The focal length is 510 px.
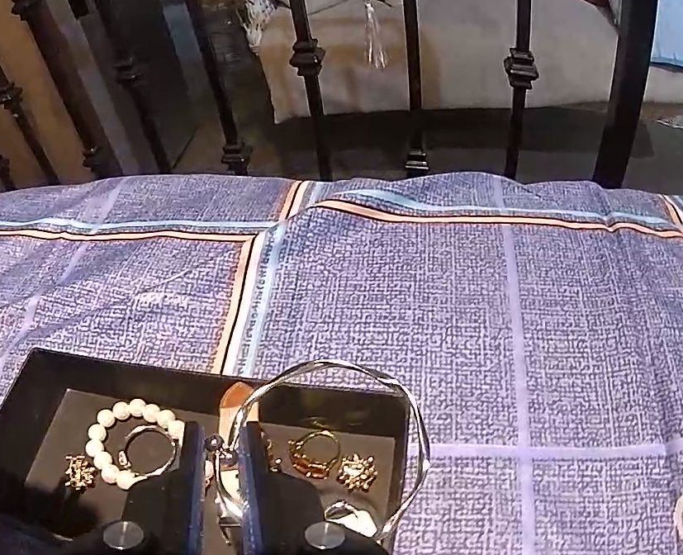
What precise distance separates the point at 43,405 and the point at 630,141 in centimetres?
59.1

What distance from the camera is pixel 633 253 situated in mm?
296

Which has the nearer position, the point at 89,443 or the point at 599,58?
the point at 89,443

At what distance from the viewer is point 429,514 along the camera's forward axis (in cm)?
21.3

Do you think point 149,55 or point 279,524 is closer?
point 279,524

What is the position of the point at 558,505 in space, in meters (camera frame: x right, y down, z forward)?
(0.109, 0.102, 0.208)

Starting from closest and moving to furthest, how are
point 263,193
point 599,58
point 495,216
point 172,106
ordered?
point 495,216, point 263,193, point 599,58, point 172,106

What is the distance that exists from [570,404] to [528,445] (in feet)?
0.114

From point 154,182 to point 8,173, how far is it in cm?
53.0

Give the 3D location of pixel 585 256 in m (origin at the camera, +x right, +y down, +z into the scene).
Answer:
(0.160, -0.015, 0.302)

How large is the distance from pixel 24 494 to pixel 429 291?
0.846 ft

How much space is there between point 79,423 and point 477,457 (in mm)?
214

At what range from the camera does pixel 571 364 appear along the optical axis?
25.8 centimetres

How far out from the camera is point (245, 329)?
289mm

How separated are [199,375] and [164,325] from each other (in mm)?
82

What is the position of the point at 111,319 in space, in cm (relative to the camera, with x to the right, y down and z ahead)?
(-13.9, 2.5, 28.5)

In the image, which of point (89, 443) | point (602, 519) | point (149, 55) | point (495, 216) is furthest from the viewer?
point (149, 55)

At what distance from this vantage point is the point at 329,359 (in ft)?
0.897

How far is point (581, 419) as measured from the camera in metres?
0.237

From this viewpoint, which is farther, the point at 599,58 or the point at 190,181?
the point at 599,58

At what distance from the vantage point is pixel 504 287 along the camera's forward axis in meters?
0.293

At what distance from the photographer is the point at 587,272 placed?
294mm

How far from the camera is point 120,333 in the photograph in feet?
0.939
